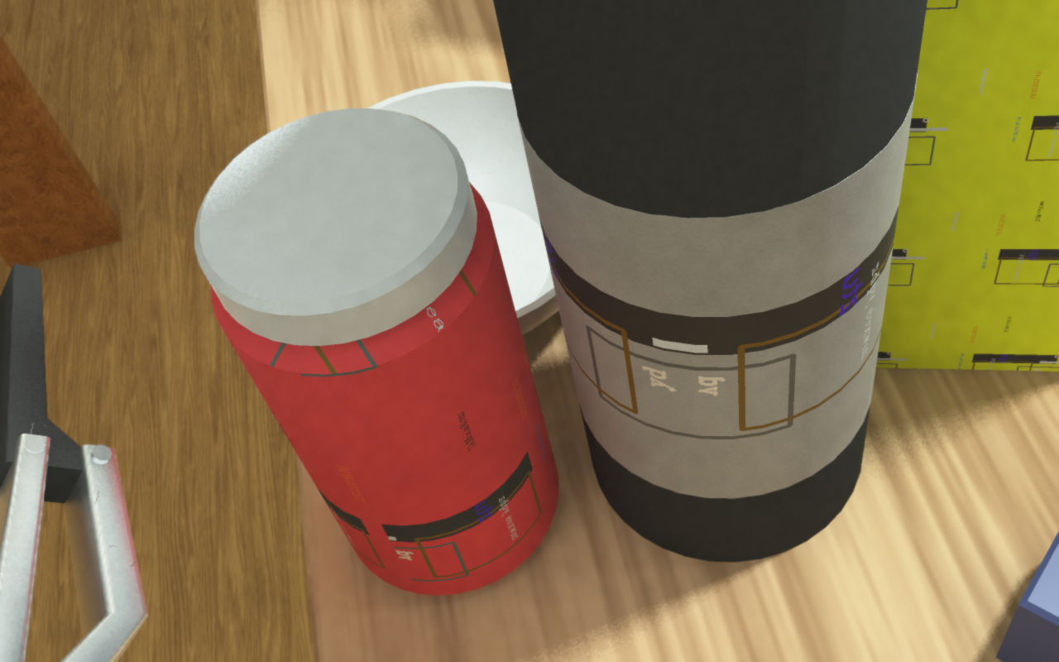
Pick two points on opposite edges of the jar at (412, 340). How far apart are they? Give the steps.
Actual size: about 6.7 cm
Edges: (273, 414), (510, 290)
Size in pixels = sqrt((510 - 273)^2 + (414 - 290)^2) = 267 px
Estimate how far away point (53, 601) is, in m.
1.37
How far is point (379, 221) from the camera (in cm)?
26.1
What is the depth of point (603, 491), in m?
0.37
